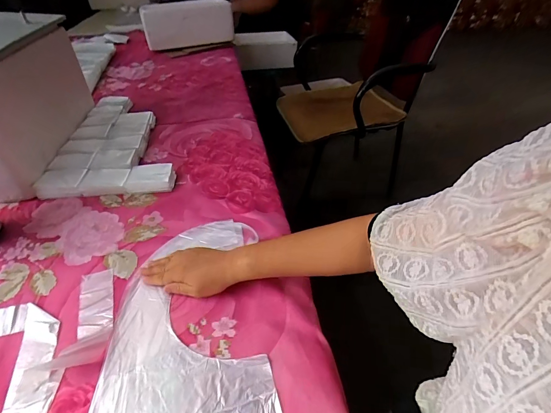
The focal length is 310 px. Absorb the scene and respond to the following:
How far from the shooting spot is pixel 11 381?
0.35 metres

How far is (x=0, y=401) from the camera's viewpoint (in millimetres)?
340

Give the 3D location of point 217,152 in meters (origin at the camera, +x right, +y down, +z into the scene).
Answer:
(-0.136, -0.127, 0.730)

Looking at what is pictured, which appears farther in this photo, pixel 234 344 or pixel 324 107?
pixel 324 107

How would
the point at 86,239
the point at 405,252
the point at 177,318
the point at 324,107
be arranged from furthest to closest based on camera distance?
the point at 324,107, the point at 86,239, the point at 177,318, the point at 405,252

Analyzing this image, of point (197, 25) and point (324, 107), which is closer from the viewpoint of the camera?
point (197, 25)

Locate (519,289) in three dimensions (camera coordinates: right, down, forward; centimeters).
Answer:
(15.7, 5.3, 20.7)

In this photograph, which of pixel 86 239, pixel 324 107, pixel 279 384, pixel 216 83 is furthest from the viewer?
pixel 324 107

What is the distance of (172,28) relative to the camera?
1178 millimetres

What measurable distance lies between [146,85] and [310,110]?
2.175 feet

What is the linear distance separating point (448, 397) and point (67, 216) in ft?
2.05

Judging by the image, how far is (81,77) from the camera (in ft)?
2.63

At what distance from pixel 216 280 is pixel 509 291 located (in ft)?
1.05

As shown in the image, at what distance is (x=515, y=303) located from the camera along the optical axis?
0.682 ft

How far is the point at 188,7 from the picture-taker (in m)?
1.10

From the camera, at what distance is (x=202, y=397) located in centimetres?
35.4

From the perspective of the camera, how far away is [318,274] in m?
0.43

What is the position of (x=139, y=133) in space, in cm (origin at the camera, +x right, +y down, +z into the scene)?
(-32.7, -17.6, 74.3)

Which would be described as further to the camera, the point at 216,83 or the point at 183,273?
the point at 216,83

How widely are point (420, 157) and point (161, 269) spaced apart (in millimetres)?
1898

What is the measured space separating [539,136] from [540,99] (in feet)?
6.31

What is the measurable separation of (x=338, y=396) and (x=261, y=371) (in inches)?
3.57

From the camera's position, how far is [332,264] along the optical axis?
1.372 ft
